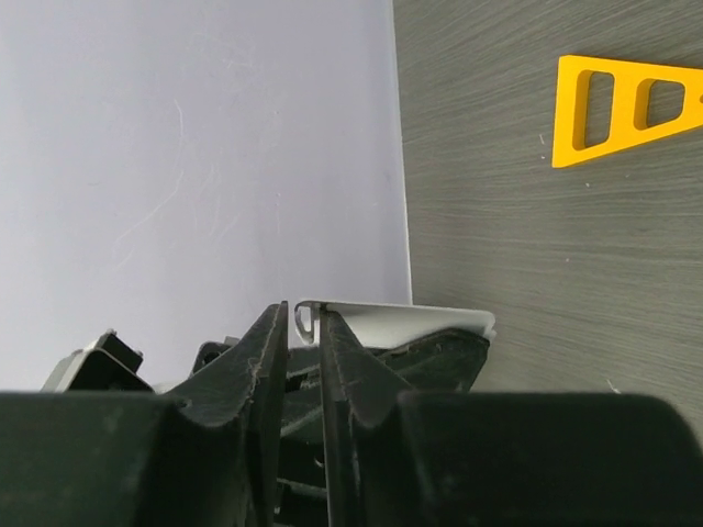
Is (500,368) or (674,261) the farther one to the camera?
(500,368)

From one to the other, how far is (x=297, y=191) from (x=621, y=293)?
425mm

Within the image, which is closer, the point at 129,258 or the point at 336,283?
the point at 129,258

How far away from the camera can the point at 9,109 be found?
1.692ft

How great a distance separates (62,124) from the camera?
54.2 centimetres

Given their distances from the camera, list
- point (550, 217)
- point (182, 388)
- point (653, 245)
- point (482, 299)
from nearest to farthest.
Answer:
point (182, 388)
point (653, 245)
point (550, 217)
point (482, 299)

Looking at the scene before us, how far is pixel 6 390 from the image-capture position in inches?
21.55

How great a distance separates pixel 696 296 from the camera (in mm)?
372

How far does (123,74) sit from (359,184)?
35.5 cm

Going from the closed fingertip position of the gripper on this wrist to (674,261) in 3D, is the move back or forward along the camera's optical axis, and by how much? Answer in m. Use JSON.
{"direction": "forward", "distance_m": 0.234}

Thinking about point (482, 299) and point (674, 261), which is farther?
point (482, 299)

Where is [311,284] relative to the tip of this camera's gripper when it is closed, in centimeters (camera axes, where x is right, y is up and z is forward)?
(-4.5, -1.5, 56.3)

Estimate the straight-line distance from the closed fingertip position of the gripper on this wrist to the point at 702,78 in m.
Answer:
0.341

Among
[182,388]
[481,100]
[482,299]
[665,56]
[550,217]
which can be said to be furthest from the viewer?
[482,299]

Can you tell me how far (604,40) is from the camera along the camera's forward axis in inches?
16.02

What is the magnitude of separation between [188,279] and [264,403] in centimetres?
58.3

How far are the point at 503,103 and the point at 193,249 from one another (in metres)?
0.418

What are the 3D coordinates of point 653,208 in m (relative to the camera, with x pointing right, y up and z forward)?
(0.236, 0.044, 0.391)

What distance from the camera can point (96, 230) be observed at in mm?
572

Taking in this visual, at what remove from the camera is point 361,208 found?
73.3 centimetres

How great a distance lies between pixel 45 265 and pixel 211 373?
579 mm

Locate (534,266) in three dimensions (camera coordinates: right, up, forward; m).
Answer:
(0.187, -0.003, 0.505)

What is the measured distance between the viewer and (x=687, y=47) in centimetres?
35.5

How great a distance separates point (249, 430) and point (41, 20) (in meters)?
0.649

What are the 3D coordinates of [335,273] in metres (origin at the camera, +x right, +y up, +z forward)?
(-0.026, -0.016, 0.728)

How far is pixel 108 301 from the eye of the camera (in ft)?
1.926

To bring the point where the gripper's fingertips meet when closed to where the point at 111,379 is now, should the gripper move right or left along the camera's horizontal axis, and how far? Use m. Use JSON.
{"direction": "left", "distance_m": 0.089}
